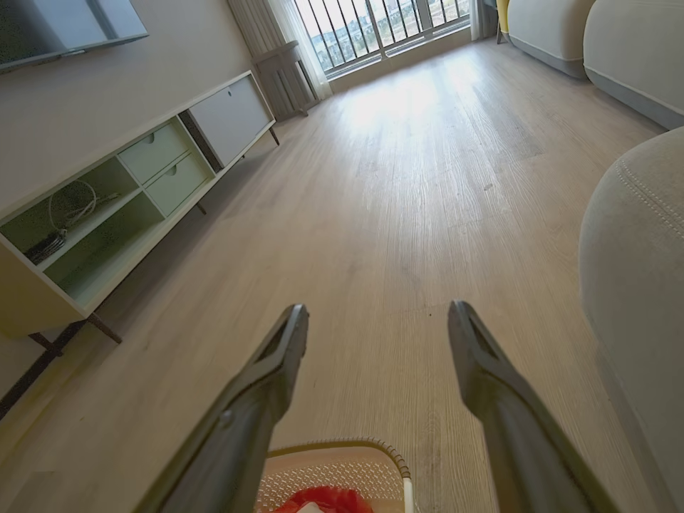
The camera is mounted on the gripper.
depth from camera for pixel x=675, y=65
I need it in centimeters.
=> 74.2 centimeters.
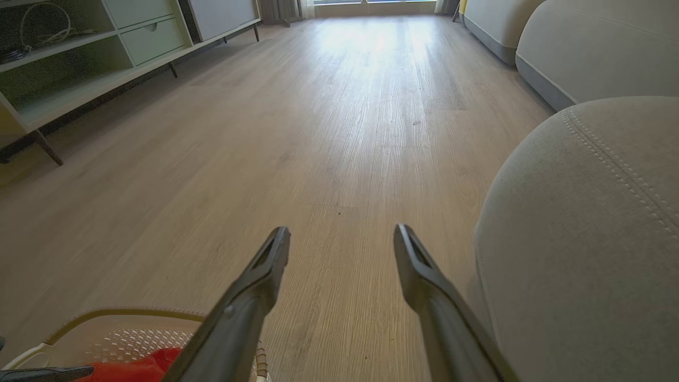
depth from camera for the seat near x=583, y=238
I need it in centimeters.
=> 20.4 centimeters.
